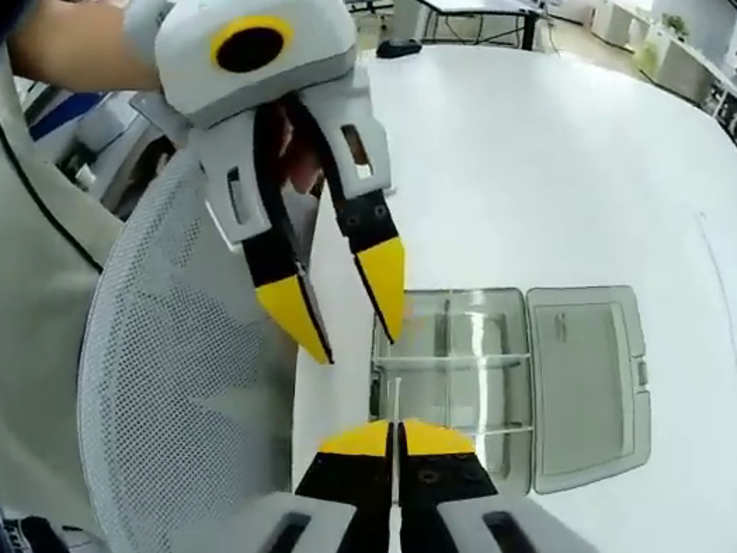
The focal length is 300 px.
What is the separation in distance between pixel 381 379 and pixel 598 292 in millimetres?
203

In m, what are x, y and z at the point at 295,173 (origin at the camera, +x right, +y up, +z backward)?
(-0.041, 0.058, -0.155)

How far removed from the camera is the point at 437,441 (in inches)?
3.37

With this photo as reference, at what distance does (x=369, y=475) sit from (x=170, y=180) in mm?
266

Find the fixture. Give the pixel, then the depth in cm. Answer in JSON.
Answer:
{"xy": [454, 369], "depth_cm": 23.7}

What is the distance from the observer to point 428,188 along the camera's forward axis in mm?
326

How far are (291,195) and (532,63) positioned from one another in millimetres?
590

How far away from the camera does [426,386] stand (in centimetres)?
23.5

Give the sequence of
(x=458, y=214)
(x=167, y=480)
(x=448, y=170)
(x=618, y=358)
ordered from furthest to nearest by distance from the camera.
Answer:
(x=448, y=170), (x=458, y=214), (x=618, y=358), (x=167, y=480)

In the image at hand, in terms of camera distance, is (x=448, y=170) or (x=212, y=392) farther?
(x=448, y=170)

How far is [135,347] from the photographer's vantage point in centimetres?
18.0

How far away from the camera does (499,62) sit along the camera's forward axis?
0.455 metres

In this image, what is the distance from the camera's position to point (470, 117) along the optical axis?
14.78 inches

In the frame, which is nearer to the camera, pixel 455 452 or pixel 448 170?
pixel 455 452

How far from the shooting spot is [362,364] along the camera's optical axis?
25.4 centimetres

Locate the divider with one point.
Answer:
[396,404]

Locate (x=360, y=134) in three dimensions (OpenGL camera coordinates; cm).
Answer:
(-0.4, 6.3, -12.0)

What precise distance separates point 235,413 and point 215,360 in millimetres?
54

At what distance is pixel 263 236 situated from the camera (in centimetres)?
12.3
